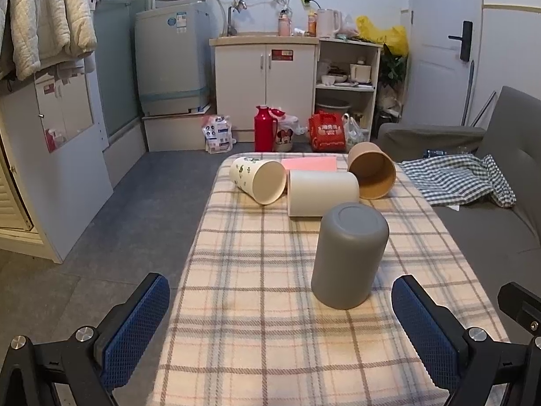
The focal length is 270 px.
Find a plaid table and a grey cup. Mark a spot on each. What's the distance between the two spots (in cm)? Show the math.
Plaid table: at (263, 361), depth ≈ 22.6 cm
Grey cup: at (350, 255), depth ≈ 23.8 cm
Difference in the image plane ≈ 13.0 cm
Depth difference = 23.8 - 22.6 = 1.2 cm
Distance = √(difference in the image plane² + depth difference²) = √(13.0² + 1.2²) = 13.1 cm
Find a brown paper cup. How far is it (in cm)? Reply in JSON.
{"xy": [372, 170], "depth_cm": 51.7}
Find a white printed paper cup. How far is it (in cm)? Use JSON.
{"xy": [258, 179], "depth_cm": 41.5}
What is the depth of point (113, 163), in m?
1.469
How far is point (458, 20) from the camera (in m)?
1.116
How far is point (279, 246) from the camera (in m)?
0.364
